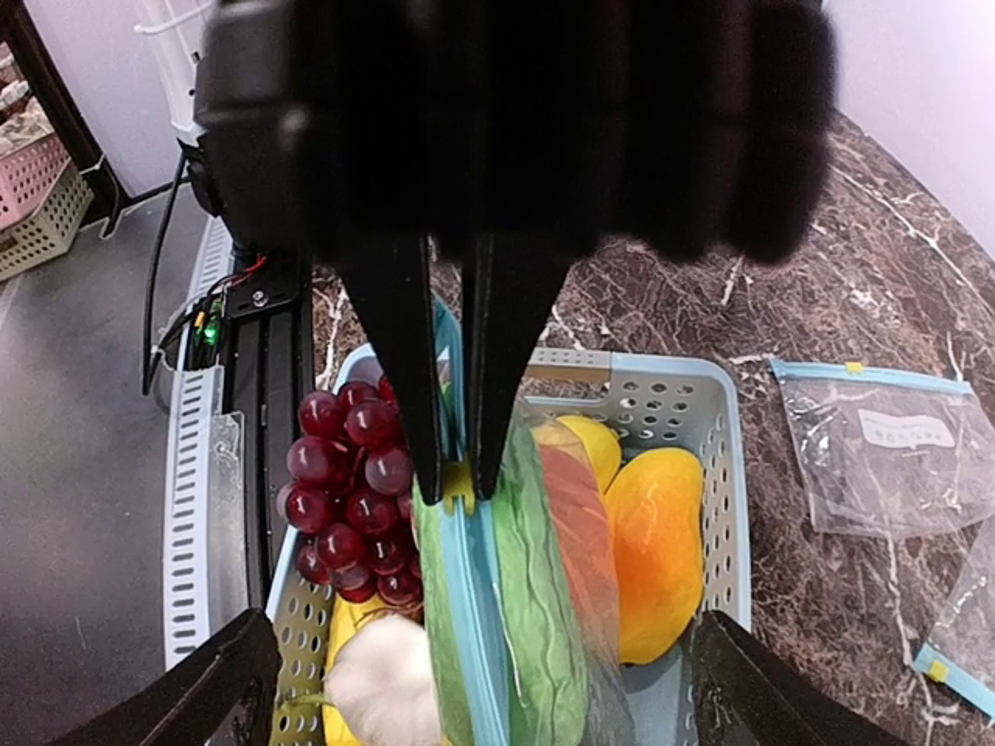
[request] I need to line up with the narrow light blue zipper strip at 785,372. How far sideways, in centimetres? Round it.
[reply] Roughly 22 centimetres right.
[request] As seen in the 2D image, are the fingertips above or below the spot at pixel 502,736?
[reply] In the 2D image, the fingertips are above the spot at pixel 502,736.
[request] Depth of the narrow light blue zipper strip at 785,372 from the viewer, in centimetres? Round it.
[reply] Approximately 34 centimetres.
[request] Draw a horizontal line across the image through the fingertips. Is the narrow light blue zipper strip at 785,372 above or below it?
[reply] The narrow light blue zipper strip at 785,372 appears above the fingertips in the image.
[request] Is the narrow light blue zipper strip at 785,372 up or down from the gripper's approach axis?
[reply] It's down.
